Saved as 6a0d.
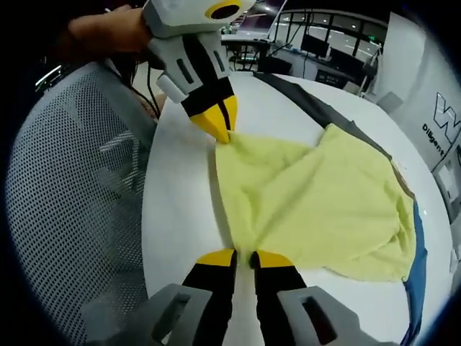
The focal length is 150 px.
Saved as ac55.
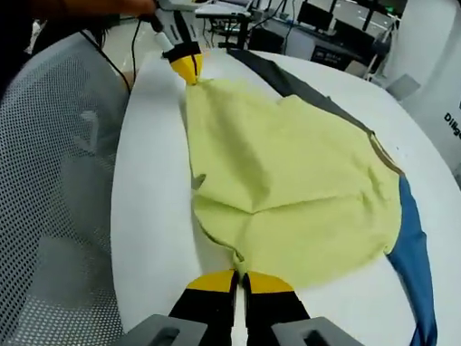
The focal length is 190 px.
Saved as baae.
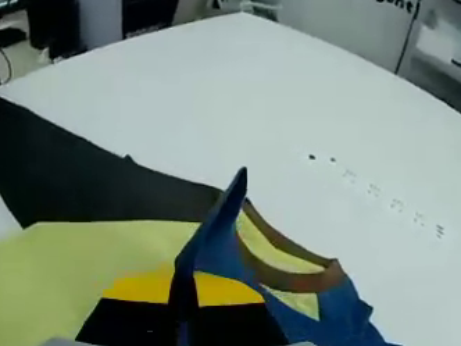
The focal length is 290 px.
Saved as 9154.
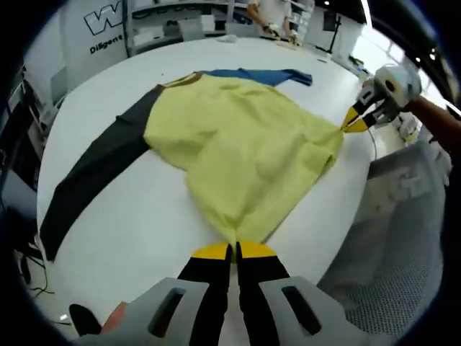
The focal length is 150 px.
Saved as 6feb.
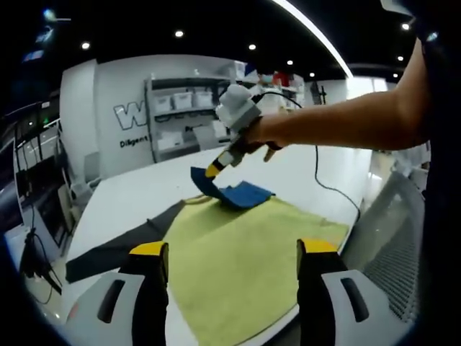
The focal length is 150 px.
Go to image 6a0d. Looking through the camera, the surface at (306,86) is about 40.2 cm away.
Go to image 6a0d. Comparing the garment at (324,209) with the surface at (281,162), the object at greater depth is the surface at (281,162).
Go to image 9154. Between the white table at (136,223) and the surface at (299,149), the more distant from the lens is the surface at (299,149).
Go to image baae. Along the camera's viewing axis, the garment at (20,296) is 18.5 cm out.
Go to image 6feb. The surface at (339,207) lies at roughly 35.5 cm from the camera.
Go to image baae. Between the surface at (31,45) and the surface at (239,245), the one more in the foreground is the surface at (239,245).
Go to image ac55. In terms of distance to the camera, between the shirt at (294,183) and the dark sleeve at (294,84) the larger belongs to the dark sleeve.
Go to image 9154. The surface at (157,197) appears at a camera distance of 17.1 cm.
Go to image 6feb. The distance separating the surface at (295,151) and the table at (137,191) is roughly 99.1 cm.
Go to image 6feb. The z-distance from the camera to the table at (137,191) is 59.6 cm.
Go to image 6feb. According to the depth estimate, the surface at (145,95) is 212.4 cm from the camera.
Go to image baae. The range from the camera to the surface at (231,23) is 79.5 cm.
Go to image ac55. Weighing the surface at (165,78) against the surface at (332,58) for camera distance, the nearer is the surface at (165,78).
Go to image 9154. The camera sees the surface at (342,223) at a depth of 17.4 cm.
